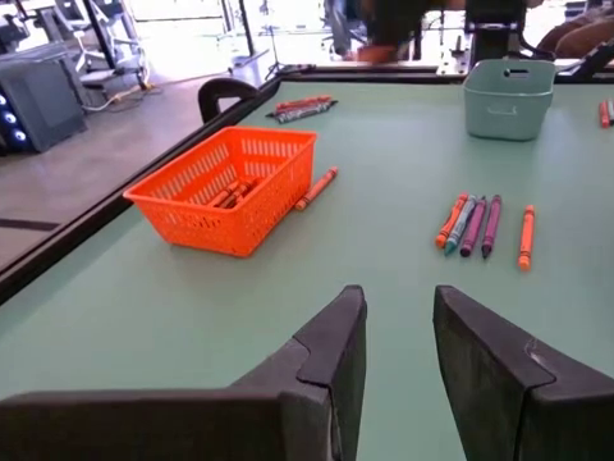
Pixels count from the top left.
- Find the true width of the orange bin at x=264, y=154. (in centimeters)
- 16.0 centimeters
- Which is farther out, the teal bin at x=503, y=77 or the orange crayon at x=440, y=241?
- The teal bin
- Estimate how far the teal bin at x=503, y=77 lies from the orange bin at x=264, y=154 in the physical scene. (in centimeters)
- 36.4 centimeters
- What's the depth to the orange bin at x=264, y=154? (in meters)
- 0.433 meters
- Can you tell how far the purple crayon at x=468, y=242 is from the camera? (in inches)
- 13.0 inches
